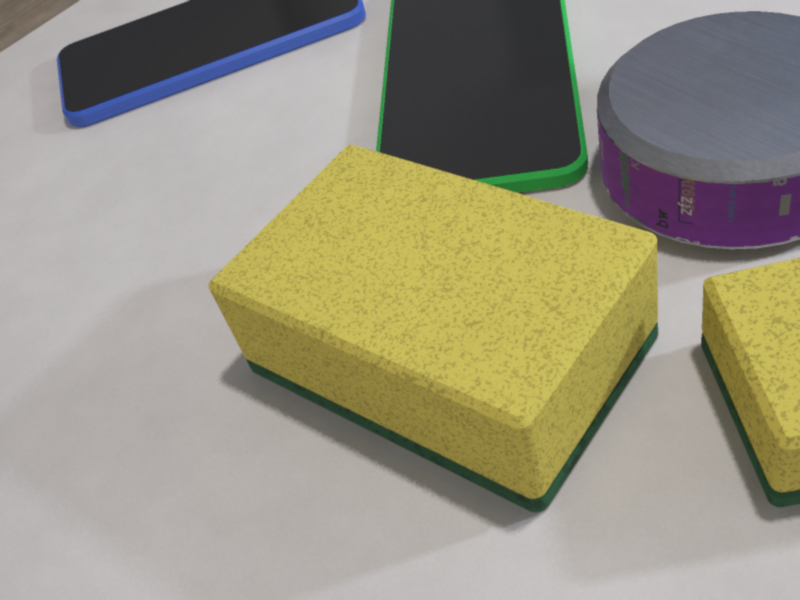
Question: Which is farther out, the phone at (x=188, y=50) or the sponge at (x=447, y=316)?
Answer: the phone

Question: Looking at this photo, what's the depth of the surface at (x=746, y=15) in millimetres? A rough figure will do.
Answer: roughly 305 mm

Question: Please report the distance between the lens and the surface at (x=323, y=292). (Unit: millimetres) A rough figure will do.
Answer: roughly 250 mm

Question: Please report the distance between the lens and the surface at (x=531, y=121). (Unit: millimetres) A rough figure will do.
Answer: roughly 334 mm

